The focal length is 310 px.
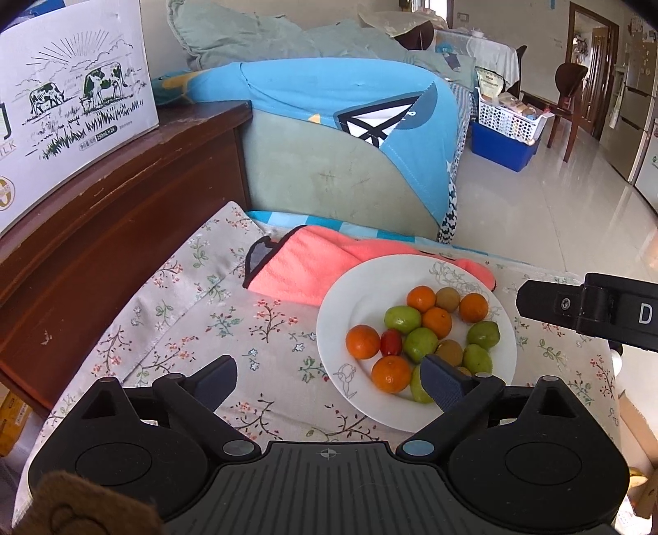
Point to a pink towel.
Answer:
(304, 263)

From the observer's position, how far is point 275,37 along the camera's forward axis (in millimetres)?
706

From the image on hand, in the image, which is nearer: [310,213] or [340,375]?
[340,375]

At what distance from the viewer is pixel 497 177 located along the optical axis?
1.336 metres

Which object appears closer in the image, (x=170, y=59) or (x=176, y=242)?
(x=176, y=242)

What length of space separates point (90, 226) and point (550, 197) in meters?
1.737

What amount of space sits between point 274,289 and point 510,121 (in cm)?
160.6

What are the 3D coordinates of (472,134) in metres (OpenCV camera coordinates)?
(0.812, -0.853, 1.464)

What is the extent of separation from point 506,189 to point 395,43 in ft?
3.368

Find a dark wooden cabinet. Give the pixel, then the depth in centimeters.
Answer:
[103, 222], 24.1 centimeters

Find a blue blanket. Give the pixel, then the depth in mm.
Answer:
(329, 107), 350 mm

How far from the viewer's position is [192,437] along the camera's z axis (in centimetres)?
6.7

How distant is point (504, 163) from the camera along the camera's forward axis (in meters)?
1.428

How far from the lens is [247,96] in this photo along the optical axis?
1.260 ft

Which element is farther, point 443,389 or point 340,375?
point 340,375

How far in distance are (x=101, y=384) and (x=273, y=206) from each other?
17.83 inches

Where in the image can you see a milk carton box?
(69, 98)

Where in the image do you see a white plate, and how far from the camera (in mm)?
(362, 288), 323 mm

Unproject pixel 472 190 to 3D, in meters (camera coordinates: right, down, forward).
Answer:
(0.634, -0.417, 1.217)

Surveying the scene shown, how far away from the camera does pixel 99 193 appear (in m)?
0.217

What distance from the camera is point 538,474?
0.043 meters

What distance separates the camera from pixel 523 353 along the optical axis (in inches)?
10.92
